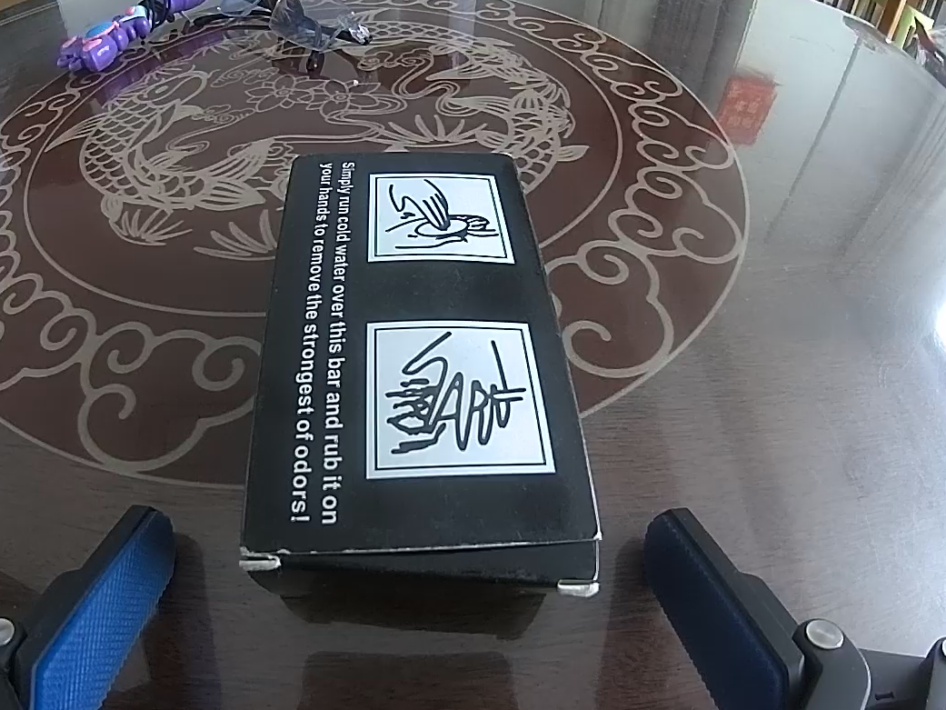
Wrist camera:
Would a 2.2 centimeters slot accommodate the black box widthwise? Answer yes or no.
no

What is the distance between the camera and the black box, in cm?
It's roughly 9.1 centimeters from the lens.

